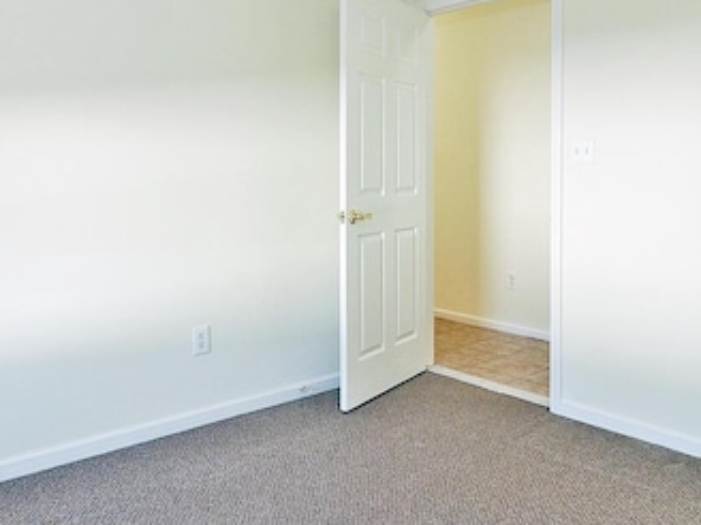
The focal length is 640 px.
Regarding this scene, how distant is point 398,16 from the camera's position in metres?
3.30

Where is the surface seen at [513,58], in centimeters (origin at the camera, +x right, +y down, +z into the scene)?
(116, -146, 455)

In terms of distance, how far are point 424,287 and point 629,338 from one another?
1125mm

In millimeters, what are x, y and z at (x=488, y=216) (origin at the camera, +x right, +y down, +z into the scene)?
(1016, -357, 4853)

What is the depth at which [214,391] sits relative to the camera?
3011 mm

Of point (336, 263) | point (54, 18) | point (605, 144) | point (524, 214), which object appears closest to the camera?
point (54, 18)

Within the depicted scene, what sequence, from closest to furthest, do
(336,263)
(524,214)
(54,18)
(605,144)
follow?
(54,18)
(605,144)
(336,263)
(524,214)

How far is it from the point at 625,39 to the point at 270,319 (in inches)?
80.9

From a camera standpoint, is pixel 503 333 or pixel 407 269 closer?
pixel 407 269

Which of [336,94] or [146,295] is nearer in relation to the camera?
[146,295]

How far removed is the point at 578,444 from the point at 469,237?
2.33 m

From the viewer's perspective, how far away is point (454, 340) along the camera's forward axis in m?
4.54

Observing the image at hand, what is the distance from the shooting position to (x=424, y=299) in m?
3.73

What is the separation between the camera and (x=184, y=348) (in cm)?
287

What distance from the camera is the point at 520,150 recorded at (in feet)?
15.1

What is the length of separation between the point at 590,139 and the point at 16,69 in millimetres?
2437

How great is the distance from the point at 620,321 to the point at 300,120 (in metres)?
1.75

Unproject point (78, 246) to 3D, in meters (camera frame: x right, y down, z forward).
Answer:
(-1.08, -0.07, 2.50)

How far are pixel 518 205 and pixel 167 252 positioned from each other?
2.78 meters

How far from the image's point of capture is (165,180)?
271cm

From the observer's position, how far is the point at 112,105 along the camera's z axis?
2517 mm

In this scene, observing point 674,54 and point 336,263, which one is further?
point 336,263

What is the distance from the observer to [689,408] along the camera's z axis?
2799 mm
